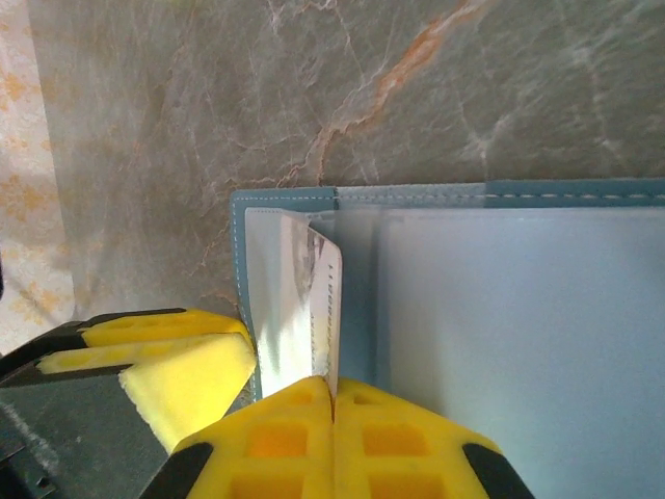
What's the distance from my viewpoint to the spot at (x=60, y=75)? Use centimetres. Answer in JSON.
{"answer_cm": 37.0}

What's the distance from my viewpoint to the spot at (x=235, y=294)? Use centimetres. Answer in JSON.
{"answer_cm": 16.6}

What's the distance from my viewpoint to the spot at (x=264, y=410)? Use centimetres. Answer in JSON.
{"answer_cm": 7.5}

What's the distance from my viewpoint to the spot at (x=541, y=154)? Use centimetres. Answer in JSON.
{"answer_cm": 7.0}

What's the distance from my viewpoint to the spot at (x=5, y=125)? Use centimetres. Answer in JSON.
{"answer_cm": 51.4}

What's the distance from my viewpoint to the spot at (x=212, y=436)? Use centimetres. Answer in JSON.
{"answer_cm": 6.6}

